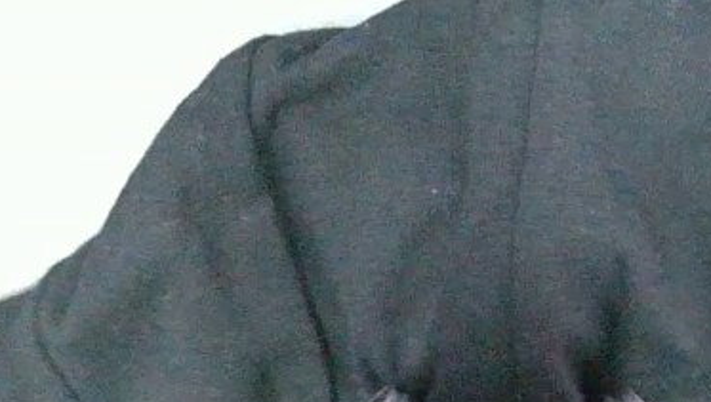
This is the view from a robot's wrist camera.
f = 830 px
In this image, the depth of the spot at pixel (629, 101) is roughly 0.132 meters.
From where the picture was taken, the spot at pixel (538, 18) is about 0.138 meters away.
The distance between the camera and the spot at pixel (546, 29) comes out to 0.137 meters.
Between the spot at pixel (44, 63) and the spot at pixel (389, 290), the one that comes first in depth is the spot at pixel (389, 290).
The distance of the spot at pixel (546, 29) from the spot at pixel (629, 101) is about 0.018 meters.
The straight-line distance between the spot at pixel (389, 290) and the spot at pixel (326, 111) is 0.032 meters.
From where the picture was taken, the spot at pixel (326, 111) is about 0.145 meters away.
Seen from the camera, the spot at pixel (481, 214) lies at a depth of 0.131 meters.
